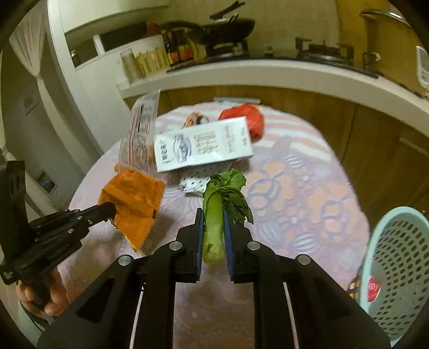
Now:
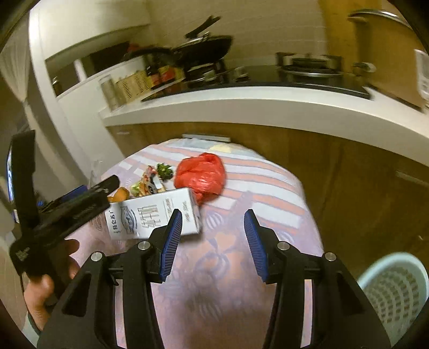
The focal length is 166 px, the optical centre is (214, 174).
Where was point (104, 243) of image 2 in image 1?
hidden
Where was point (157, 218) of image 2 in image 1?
[214, 144]
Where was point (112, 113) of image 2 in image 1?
[132, 85]
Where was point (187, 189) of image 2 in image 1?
[244, 118]
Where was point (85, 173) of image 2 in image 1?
[101, 145]
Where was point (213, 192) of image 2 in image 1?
[257, 132]
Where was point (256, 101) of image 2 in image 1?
[288, 68]
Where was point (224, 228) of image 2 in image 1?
[270, 160]
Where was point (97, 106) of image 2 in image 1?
[116, 79]
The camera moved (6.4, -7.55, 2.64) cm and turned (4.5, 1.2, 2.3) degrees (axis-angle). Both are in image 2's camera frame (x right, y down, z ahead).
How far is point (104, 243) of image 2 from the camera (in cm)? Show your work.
Match in image 1: hidden, so can't triangulate
Depth by eye ≈ 23.6 cm
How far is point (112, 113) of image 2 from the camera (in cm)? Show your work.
Match in image 1: (132, 85)
Lens distortion: too large to triangulate
Depth by eye ≈ 66.1 cm
